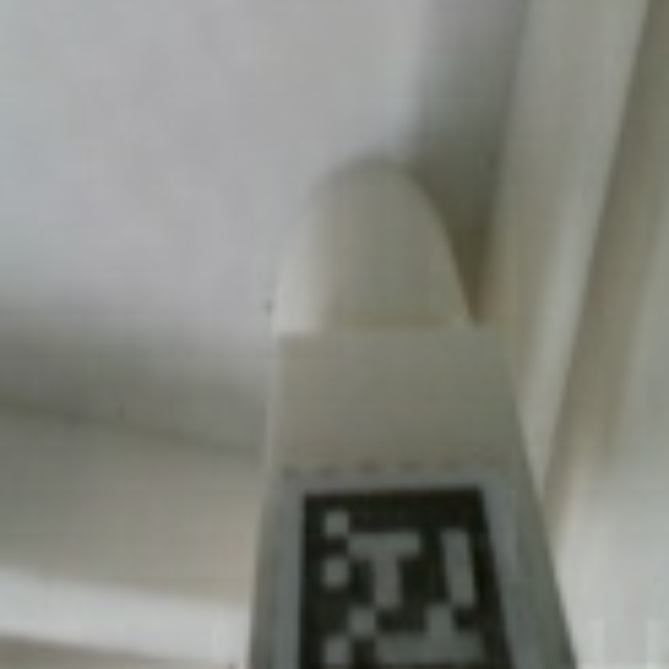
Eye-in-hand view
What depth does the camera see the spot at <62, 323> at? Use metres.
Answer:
0.148 m
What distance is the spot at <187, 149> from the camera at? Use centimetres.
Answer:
14.3 cm
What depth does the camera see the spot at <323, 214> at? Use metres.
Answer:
0.142 m
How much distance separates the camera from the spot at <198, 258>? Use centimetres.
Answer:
14.8 cm
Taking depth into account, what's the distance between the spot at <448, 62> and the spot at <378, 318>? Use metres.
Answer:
0.036 m
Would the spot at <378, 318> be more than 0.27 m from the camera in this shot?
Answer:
No
